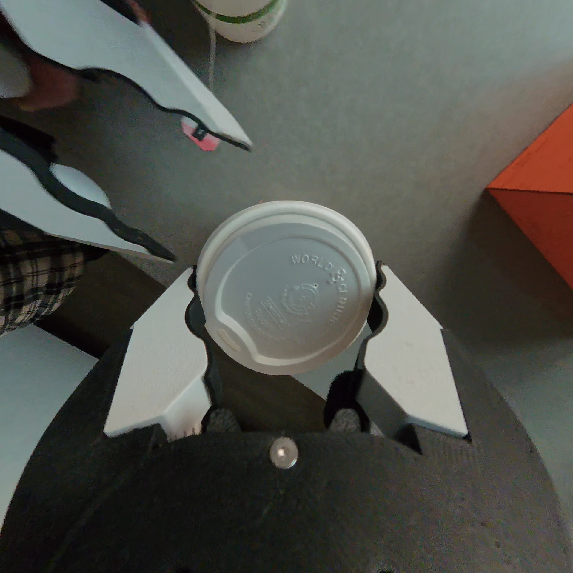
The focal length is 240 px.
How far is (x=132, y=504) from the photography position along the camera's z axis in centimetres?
4.2

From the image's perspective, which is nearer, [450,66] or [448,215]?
[450,66]

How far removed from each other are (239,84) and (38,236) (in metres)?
0.378

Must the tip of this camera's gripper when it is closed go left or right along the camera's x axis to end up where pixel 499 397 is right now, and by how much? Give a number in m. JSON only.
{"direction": "right", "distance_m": 0.057}

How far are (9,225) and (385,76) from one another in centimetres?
24.4

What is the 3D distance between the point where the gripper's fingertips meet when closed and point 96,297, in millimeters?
1659

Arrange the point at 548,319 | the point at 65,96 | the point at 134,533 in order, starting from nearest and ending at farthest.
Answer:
1. the point at 134,533
2. the point at 65,96
3. the point at 548,319

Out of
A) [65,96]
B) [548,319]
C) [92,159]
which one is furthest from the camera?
[548,319]

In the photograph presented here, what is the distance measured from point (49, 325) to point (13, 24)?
191.8 cm

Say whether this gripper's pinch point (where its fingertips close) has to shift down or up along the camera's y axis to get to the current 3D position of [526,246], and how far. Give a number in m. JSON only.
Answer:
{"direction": "up", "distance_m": 0.023}

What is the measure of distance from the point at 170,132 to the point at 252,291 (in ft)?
0.515

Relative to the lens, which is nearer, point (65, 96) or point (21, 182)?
point (21, 182)

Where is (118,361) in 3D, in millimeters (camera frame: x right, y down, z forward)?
(-51, 23, 72)

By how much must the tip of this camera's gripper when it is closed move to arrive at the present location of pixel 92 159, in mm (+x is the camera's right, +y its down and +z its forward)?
(-152, -84, 35)

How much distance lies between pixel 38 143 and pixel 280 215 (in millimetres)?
140

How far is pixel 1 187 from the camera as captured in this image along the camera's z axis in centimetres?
10.5

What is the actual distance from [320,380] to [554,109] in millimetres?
318

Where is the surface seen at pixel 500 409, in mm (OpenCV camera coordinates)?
(55, 31, 62)

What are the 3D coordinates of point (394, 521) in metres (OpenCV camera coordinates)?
(0.018, 0.040, 0.041)

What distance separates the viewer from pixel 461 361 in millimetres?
74

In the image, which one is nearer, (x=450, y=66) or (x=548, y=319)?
(x=450, y=66)

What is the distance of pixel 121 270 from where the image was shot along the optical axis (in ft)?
4.374

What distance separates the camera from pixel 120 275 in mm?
1343

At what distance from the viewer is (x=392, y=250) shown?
0.227 m

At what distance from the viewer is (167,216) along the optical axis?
0.681 feet

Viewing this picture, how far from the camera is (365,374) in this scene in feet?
0.232

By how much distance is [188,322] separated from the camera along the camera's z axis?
0.089m
